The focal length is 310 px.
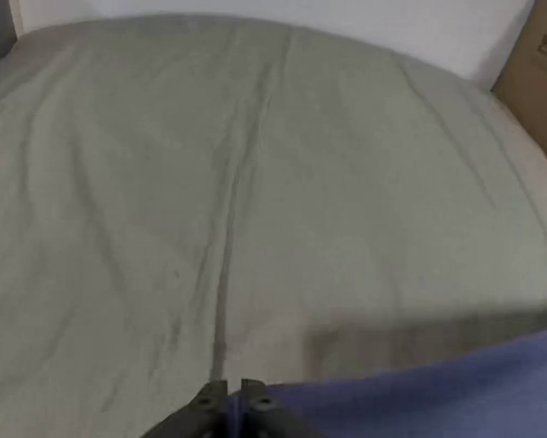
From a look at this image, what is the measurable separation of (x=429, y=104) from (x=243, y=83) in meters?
0.384

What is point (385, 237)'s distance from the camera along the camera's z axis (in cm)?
29.7

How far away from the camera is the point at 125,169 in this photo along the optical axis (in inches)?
11.17

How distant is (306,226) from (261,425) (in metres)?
0.217

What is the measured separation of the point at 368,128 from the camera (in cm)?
42.7

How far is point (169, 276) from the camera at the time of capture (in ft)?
0.729

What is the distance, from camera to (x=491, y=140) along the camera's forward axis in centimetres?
55.6

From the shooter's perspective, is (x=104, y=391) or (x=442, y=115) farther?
(x=442, y=115)

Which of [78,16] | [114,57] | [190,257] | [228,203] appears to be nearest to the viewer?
[190,257]

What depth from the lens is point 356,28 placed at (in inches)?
30.09

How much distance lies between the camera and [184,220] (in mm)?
258

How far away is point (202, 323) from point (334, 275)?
0.115 meters

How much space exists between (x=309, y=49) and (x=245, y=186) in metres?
0.468

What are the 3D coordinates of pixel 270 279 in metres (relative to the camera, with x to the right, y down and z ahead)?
(-0.002, 0.047, 0.240)

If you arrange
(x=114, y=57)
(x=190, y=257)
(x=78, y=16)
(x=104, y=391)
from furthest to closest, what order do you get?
(x=78, y=16), (x=114, y=57), (x=190, y=257), (x=104, y=391)

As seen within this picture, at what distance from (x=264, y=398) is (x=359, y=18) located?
36.61 inches

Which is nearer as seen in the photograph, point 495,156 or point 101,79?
point 101,79

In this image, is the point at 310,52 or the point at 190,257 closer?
the point at 190,257

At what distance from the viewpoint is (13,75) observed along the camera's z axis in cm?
40.5

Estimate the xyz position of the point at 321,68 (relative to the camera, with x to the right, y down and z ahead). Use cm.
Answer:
(9.5, -28.2, 54.4)

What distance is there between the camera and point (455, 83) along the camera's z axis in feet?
2.498

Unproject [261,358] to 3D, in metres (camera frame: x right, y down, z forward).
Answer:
(-0.007, 0.095, 0.199)

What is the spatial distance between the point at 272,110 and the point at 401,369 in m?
0.334
